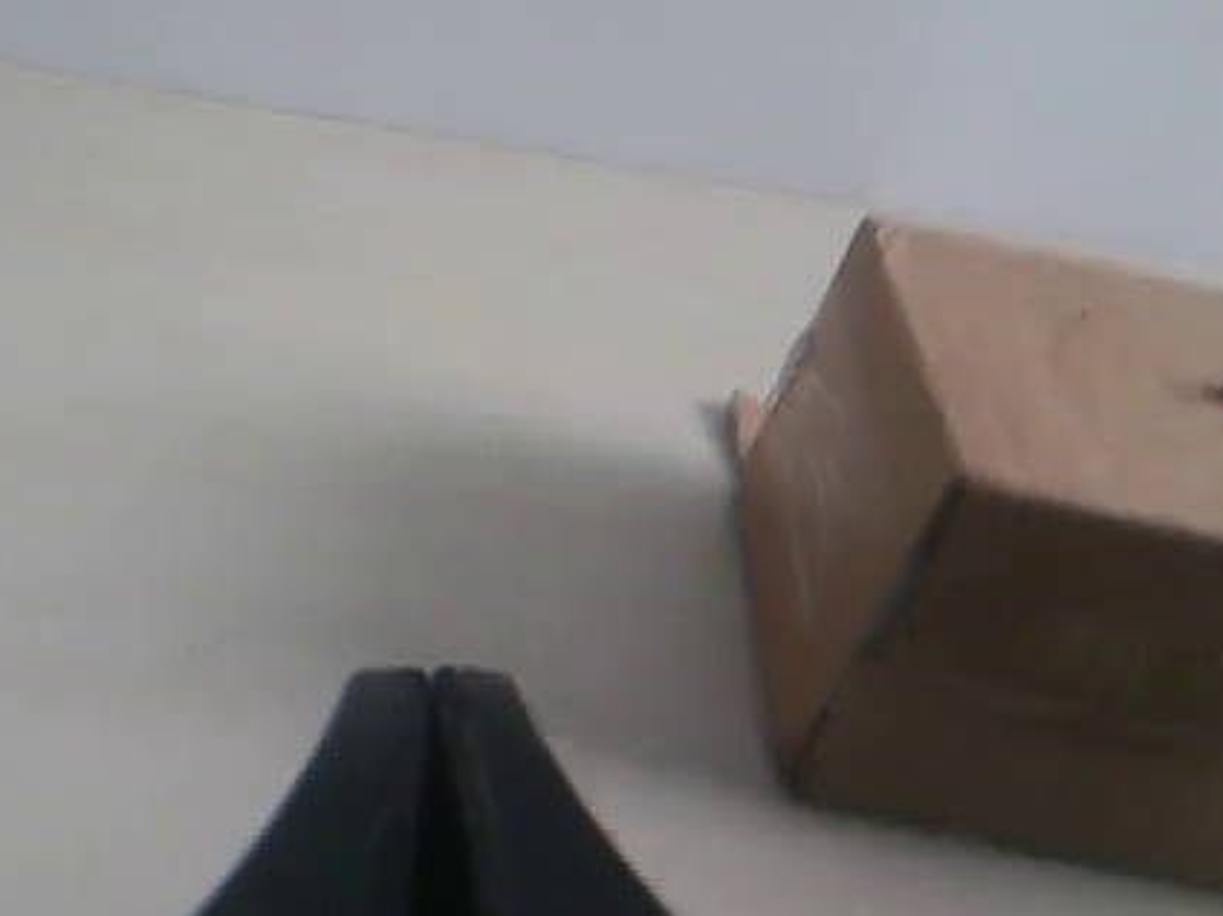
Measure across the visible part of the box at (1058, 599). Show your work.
Physical span ≈ 17.0 cm
Endpoints: (1009, 847), (1124, 269)
Span in pixels = sqrt((1124 - 1009)^2 + (847 - 269)^2) = 589 px
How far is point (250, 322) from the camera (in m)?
0.515
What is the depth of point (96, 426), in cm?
44.8
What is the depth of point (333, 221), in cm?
59.2
